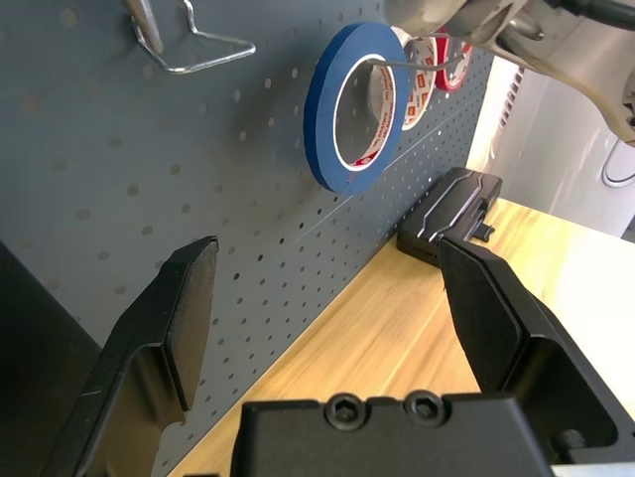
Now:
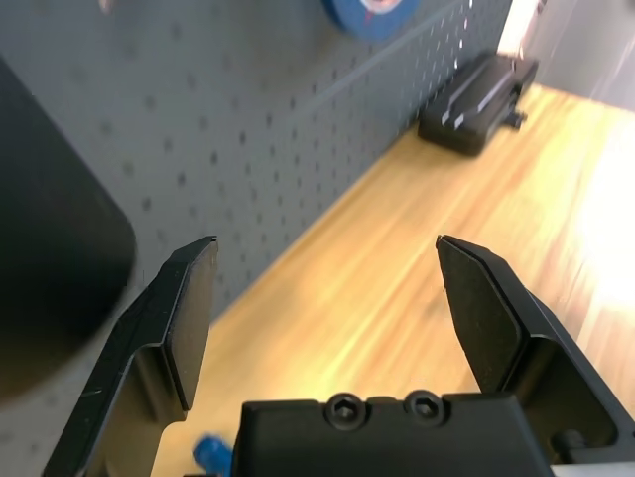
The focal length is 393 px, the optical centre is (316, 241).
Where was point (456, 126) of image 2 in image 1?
[431, 241]
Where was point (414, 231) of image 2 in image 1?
[393, 343]
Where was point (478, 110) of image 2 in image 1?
[450, 224]
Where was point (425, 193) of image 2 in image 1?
[403, 304]
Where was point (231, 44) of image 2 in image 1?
[230, 207]
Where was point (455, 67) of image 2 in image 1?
[429, 183]
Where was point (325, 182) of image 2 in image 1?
[310, 298]
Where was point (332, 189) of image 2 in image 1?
[317, 303]
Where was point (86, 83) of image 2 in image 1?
[108, 261]
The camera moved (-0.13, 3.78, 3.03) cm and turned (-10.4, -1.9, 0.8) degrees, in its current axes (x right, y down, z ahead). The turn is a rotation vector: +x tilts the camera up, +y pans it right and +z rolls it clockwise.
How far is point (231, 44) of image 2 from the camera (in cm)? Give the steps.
In image 1: (230, 207)
Lens distortion: small
Corrected for the turn = (230, 207) rotated by (10.4, 1.9, -0.8) degrees = (240, 135)
Parallax in y = 135 - 44 = 91 px
Pixels from centre = 135 - 241 = -106 px
Depth = (focal length * move down - pixels from centre * move ahead) / parallax = (393 * 3.78 - (-106) * 3.03) / 91 = (1485.54 - (-321.18)) / 91 = 1806.72 / 91 = 19.9 cm
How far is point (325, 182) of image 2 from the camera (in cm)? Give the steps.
In image 1: (310, 298)
Lens distortion: small
Corrected for the turn = (310, 298) rotated by (10.4, 1.9, -0.8) degrees = (323, 226)
Parallax in y = 226 - 182 = 44 px
Pixels from centre = 226 - 241 = -15 px
Depth = (focal length * move down - pixels from centre * move ahead) / parallax = (393 * 3.78 - (-15) * 3.03) / 44 = (1485.54 - (-45.45)) / 44 = 1530.99 / 44 = 34.8 cm
